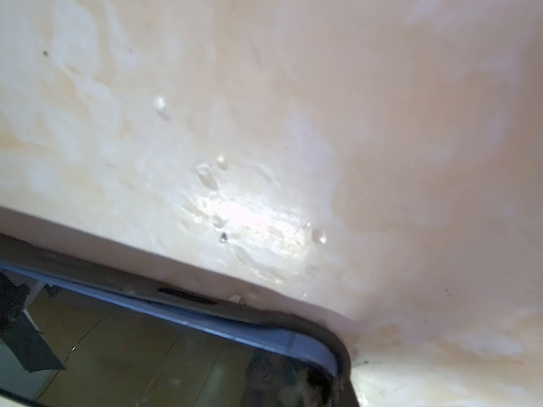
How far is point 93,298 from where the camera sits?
107 mm

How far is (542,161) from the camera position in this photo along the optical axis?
0.056 m

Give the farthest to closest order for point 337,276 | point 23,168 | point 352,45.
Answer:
point 23,168
point 337,276
point 352,45

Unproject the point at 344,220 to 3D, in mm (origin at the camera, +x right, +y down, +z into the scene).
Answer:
(18, 4, 76)

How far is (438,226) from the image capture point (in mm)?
69

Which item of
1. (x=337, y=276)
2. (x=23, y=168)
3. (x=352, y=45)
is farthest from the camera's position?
(x=23, y=168)

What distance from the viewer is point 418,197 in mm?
68

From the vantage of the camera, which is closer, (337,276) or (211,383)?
(337,276)

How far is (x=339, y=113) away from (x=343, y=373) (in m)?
0.067

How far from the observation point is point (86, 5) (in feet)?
0.254

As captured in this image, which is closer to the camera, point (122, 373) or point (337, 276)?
point (337, 276)

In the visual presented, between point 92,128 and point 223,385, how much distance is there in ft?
0.259

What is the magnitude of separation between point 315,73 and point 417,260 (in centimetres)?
4.7

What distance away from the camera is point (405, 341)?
84 mm

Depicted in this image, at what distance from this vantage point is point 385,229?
0.073m

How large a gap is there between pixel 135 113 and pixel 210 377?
76 mm

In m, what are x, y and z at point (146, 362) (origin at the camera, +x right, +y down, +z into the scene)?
(-0.040, 0.049, 0.112)

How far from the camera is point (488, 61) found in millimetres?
54

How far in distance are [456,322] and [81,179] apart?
0.351ft

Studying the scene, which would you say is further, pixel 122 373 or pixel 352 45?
pixel 122 373

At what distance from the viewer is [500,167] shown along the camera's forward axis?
0.060 meters

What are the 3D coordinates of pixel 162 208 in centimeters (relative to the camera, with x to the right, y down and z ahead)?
(-2.8, 0.1, 9.3)

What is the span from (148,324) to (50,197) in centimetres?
4.4
